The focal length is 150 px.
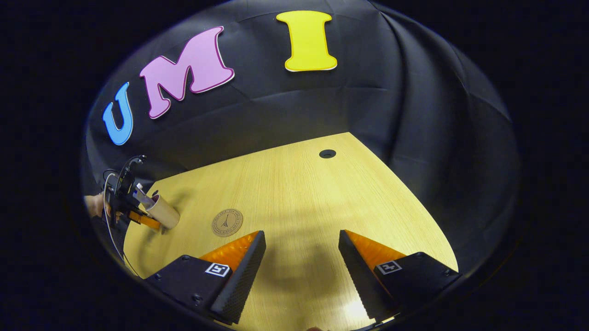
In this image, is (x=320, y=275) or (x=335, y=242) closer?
(x=320, y=275)

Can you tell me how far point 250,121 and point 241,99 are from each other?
0.299 feet

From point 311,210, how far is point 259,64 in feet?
1.529

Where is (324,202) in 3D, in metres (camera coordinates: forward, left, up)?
(0.290, -0.059, -0.077)

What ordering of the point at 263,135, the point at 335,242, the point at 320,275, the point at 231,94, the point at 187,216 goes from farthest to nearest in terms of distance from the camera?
1. the point at 263,135
2. the point at 231,94
3. the point at 187,216
4. the point at 335,242
5. the point at 320,275

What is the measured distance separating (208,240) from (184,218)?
141 millimetres

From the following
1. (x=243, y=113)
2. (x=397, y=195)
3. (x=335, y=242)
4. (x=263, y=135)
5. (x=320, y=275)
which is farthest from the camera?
(x=263, y=135)

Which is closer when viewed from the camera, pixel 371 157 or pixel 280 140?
pixel 371 157

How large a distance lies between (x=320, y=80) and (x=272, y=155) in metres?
0.331

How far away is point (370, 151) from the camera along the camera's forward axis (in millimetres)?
404

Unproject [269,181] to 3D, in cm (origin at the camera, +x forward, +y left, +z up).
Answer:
(38.5, 6.7, -3.6)

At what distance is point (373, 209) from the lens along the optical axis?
0.244 metres

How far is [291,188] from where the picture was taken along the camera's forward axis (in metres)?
0.344

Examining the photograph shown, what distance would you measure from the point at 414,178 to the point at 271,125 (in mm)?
612

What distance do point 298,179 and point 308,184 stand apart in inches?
1.36

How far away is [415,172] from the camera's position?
450 mm

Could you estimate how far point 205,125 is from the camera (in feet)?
1.407

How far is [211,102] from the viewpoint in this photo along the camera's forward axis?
37.5 centimetres

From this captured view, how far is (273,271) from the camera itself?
0.601ft

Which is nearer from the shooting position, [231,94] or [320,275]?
[320,275]

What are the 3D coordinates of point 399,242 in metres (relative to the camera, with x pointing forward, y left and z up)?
(0.170, -0.173, -0.139)

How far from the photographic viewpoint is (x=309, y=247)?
0.698ft

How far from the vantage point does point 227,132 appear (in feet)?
1.547
